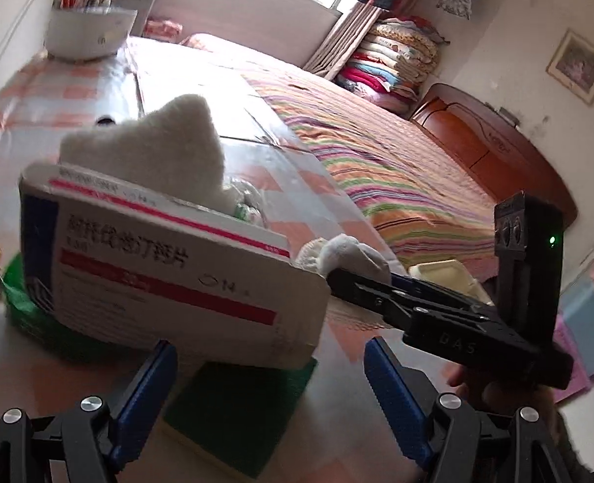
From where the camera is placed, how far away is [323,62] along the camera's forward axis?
8.653 ft

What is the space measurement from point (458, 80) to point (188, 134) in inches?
117.11

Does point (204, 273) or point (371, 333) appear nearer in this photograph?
point (204, 273)

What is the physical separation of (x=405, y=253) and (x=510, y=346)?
48.0cm

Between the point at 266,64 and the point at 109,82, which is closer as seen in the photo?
the point at 109,82

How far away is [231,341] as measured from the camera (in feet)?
0.429

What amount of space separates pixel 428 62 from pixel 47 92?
3.039 meters

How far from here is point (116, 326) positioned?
118mm

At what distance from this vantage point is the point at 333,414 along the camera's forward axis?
189mm

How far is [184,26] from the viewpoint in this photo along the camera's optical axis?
194.1 centimetres

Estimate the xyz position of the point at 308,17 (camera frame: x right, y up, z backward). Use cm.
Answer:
(16.4, 218.1, -234.2)

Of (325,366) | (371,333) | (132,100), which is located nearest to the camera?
(325,366)

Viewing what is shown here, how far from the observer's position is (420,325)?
0.446 ft

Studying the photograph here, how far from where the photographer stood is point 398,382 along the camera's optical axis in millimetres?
84

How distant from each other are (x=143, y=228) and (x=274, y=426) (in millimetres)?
118

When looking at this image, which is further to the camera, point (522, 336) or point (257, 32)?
point (257, 32)

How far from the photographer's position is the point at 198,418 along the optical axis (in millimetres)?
121

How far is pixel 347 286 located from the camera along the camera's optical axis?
18.8 centimetres

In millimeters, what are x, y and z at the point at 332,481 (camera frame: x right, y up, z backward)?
(27, -153, -149)

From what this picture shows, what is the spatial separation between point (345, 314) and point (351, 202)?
28.9 centimetres

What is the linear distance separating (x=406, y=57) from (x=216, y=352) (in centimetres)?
290.4

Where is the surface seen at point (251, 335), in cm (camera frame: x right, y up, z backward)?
(-2.1, -4.3, -13.2)

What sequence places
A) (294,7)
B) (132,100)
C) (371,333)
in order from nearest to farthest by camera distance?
(371,333) → (132,100) → (294,7)
